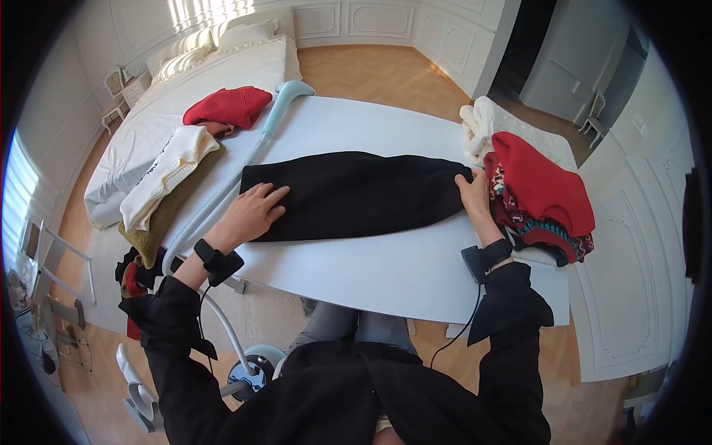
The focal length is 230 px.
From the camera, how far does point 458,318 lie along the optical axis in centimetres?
35.7

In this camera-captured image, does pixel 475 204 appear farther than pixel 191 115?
No

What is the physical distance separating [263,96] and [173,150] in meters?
0.329

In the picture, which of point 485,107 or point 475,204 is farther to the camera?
point 485,107

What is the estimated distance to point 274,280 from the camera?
0.385 meters

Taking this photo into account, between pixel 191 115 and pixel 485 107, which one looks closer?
pixel 485 107

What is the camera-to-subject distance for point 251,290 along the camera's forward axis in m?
1.098

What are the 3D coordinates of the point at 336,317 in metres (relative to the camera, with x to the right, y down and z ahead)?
(-0.047, 0.249, 0.586)

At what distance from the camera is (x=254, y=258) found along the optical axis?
397mm

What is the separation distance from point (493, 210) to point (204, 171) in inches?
26.51

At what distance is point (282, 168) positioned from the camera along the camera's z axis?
1.541ft

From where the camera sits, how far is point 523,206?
353 millimetres

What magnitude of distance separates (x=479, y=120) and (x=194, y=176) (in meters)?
0.744

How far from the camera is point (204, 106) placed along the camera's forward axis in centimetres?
53.1

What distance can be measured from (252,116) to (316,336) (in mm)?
642

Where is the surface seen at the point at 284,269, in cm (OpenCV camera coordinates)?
(-12.4, 7.8, 39.3)

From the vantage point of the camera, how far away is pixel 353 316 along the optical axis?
62.5cm

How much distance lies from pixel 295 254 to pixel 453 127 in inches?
22.82

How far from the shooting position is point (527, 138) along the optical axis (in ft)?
1.485

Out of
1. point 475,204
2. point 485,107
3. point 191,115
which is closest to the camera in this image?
point 475,204

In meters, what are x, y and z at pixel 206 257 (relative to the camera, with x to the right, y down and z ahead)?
(-0.204, 0.043, 0.267)

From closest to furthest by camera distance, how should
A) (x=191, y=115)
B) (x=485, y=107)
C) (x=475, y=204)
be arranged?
(x=475, y=204), (x=485, y=107), (x=191, y=115)

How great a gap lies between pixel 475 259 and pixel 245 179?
0.480 meters
